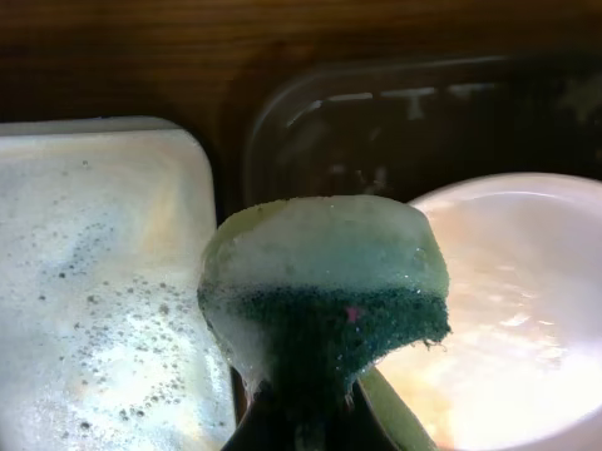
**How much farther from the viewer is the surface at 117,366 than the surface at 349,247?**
6.4 in

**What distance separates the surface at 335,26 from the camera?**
7.4 in

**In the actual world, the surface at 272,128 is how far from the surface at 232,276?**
5.2 in

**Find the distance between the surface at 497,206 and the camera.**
7.5 in

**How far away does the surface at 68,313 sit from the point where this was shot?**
9.1 in

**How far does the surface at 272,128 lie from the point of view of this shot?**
7.8 in

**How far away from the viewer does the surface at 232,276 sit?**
3.1 in

